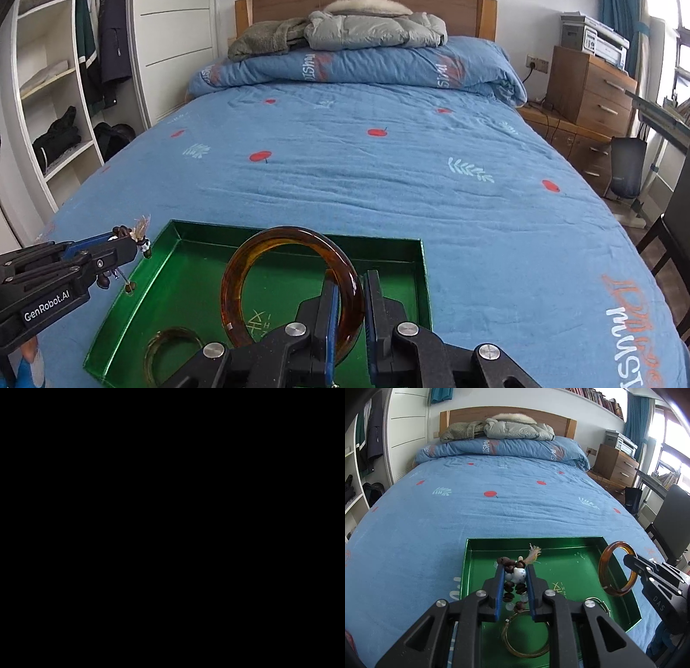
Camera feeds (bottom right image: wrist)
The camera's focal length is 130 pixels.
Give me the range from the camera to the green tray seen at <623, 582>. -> ~18.9 cm
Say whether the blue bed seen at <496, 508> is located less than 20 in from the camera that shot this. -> yep
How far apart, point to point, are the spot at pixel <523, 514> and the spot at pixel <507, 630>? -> ~27.3 cm
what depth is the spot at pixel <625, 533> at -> ~35.8 cm
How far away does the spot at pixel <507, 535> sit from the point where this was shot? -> ~28.2 cm
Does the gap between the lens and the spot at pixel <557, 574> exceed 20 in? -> nope
